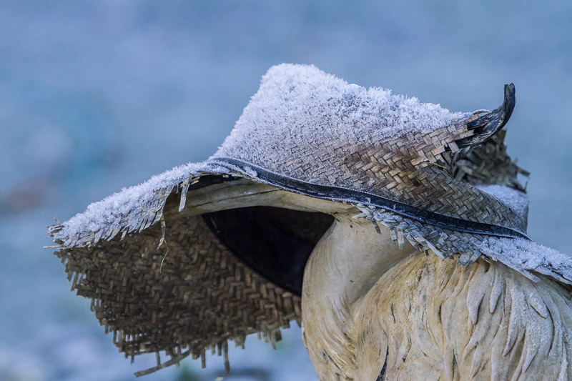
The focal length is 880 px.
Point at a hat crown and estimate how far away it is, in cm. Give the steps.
Position in the image: (361, 144)
Edges: (247, 105), (524, 216)
Apparent size = √((524 − 247)² + (216 − 105)²) = 298 px
True size ≈ 18.5 cm
Depth = focal length × true size ÷ apparent size = 880 × 18.5 ÷ 298 = 54.6 cm
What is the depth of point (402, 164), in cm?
53.2
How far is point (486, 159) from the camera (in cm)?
79.1
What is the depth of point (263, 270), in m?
0.746
